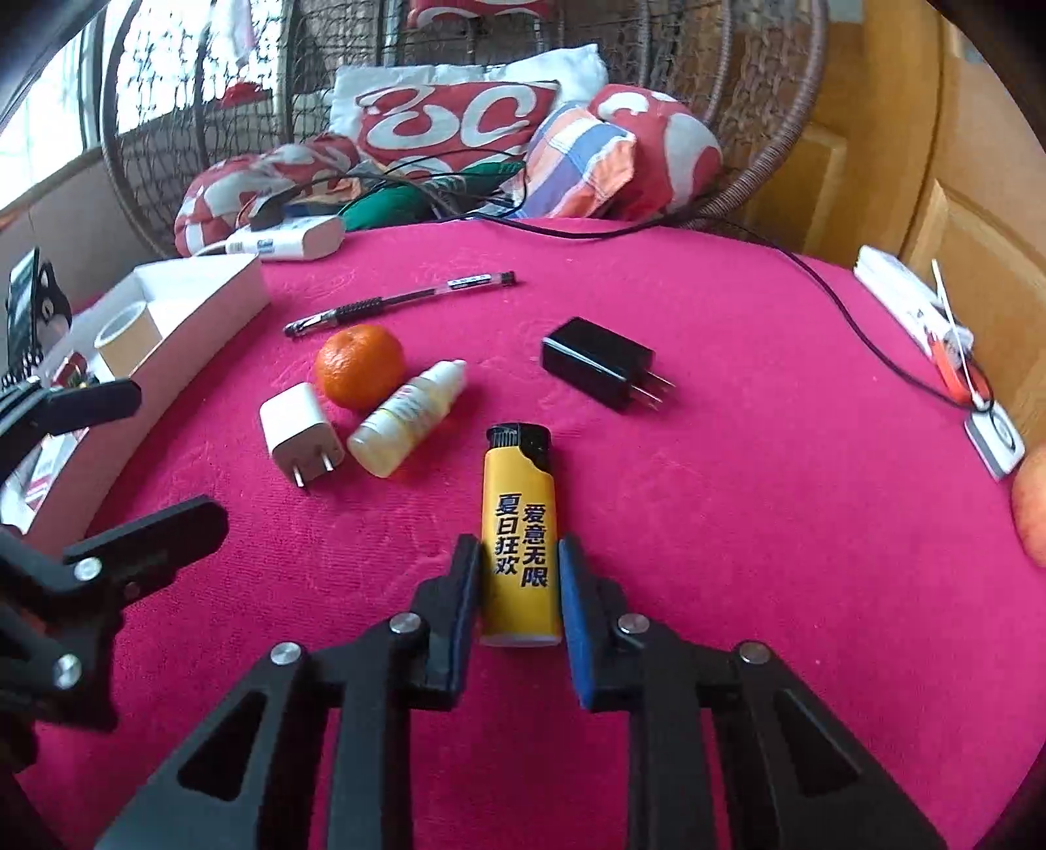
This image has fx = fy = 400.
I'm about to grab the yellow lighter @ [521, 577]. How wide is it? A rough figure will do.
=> 1 inch
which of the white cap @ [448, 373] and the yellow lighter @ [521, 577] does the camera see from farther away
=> the white cap
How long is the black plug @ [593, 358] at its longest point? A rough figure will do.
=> 2 inches
